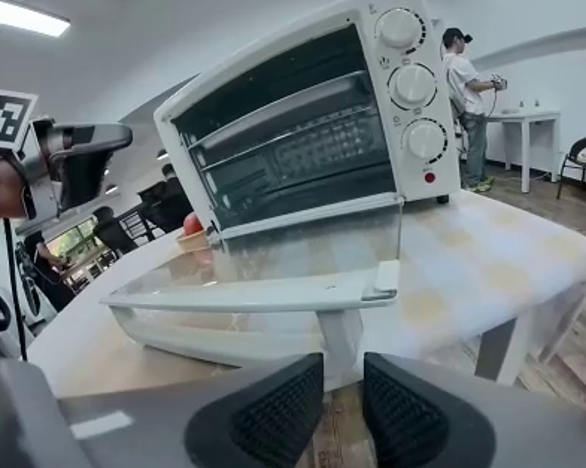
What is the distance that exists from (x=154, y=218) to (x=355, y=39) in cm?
245.5

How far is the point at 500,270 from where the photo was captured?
0.128 meters

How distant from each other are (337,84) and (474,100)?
2225 mm

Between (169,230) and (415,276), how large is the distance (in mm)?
2556

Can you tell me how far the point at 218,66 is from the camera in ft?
0.862

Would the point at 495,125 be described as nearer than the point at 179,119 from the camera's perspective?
No

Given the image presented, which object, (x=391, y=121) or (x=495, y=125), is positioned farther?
(x=495, y=125)

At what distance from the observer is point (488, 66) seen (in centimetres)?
174.2

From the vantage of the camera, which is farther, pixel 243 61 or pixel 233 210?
pixel 233 210

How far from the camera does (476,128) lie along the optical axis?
162.0cm

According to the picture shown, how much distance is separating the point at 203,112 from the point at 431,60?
34.1 centimetres

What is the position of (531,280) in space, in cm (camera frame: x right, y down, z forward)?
(17.3, 3.4, 10.4)

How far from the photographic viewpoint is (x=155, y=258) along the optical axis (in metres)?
0.641

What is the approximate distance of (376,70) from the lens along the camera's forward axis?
0.673 feet

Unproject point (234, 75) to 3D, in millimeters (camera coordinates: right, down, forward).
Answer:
(-88, -212, 276)

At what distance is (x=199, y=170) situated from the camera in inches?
15.92

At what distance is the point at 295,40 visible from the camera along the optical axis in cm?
22.3
